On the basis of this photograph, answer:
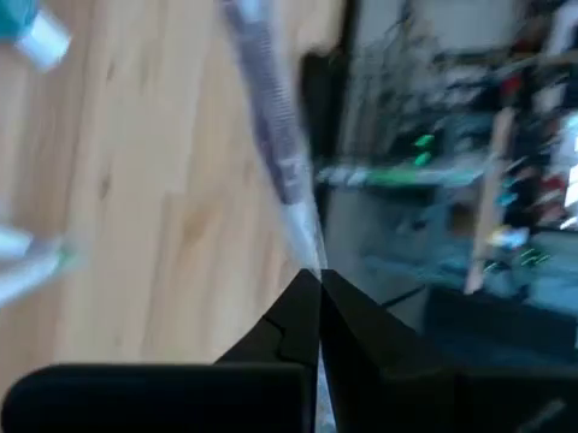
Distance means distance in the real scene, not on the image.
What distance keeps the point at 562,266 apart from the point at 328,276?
4.495 metres

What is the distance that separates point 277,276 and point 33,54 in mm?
338

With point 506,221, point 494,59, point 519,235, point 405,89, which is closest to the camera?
point 405,89

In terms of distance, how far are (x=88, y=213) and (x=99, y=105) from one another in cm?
7.2

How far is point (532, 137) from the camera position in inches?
122.01

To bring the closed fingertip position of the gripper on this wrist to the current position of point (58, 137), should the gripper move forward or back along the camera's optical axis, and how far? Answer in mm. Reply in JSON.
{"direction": "forward", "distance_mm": 126}

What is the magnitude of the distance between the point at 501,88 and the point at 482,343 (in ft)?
8.762

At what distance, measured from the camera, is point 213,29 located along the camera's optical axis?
1.080 feet

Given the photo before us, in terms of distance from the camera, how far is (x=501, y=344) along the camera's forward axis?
165.52 inches

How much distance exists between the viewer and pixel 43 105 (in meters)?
0.226

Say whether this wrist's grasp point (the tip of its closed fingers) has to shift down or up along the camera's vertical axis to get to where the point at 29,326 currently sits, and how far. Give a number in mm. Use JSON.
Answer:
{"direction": "down", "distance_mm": 49}

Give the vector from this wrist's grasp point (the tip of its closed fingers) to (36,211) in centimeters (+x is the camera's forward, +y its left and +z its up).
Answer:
(12.2, 16.0, 2.2)

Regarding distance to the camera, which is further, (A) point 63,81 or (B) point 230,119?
(B) point 230,119

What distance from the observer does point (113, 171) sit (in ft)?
0.890

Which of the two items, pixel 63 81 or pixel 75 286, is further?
pixel 75 286

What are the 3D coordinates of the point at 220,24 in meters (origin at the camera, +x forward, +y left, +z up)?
(0.336, 0.059, 0.166)

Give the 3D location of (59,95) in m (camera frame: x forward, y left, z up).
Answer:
(0.233, 0.139, 0.073)

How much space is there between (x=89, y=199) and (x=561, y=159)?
12.470ft

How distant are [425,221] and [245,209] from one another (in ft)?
10.074

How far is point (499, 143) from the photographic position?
2733 millimetres

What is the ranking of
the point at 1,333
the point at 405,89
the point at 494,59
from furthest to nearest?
the point at 494,59 → the point at 405,89 → the point at 1,333

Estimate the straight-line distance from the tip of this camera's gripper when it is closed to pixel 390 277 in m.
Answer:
3.835

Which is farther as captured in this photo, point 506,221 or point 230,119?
point 506,221

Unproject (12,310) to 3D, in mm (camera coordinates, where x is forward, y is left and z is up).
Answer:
(228, 164, -56)

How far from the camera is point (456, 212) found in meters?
2.955

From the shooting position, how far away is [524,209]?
117.18 inches

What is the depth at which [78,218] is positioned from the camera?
25.4cm
